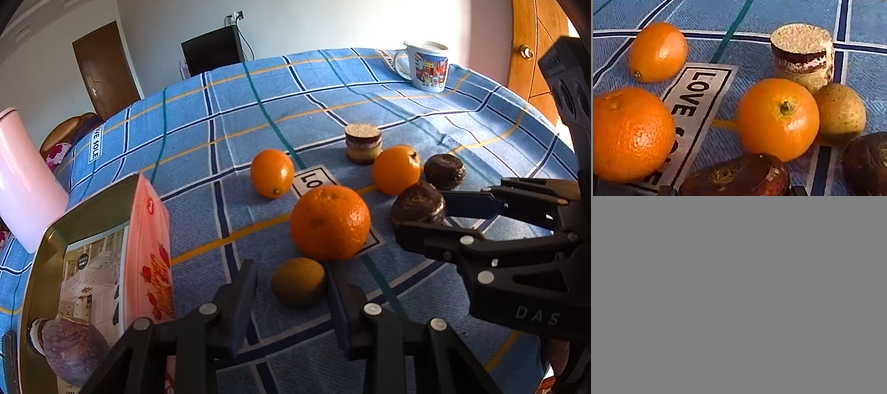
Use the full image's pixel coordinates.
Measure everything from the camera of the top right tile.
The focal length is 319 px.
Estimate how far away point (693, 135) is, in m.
0.161
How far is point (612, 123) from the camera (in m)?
0.129
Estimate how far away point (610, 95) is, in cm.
14.2
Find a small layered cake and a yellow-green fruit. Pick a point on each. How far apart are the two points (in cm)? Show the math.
Small layered cake: at (802, 59), depth ≈ 15.2 cm
Yellow-green fruit: at (841, 113), depth ≈ 13.1 cm
Gap in the image plane ≈ 2.9 cm
Depth gap = 15.2 - 13.1 = 2.1 cm
Straight-line distance = √(gap in the image plane² + depth gap²) = √(2.9² + 2.1²) = 3.6 cm
